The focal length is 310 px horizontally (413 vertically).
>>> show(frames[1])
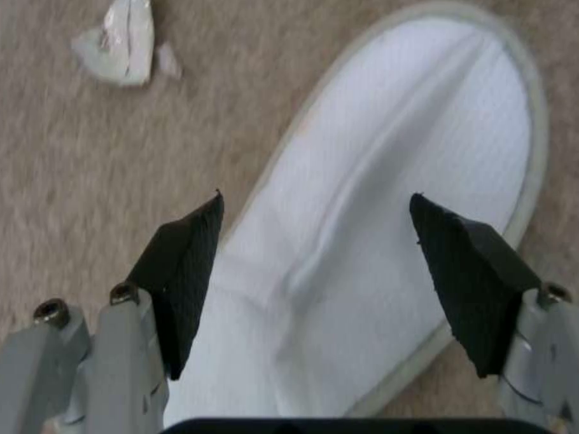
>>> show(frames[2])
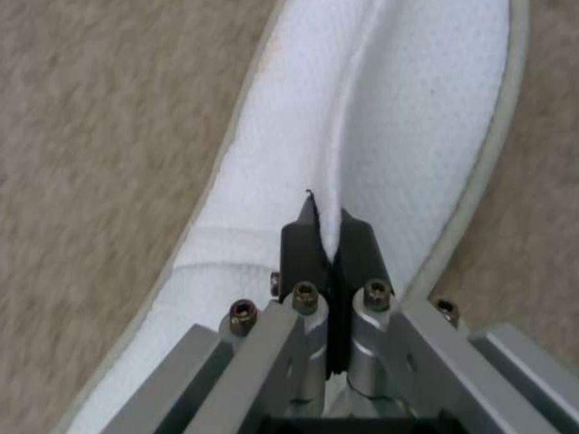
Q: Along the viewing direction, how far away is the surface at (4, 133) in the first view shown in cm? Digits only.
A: 26.5
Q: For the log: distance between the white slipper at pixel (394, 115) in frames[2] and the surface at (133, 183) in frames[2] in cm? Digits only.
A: 13.9
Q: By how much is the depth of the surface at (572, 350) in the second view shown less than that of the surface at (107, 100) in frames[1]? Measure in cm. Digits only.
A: 13.4
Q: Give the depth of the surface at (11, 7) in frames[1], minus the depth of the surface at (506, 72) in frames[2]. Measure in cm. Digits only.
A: 18.3
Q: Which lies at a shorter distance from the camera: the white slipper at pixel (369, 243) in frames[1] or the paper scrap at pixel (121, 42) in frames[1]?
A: white slipper
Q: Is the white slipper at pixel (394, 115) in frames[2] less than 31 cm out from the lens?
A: yep
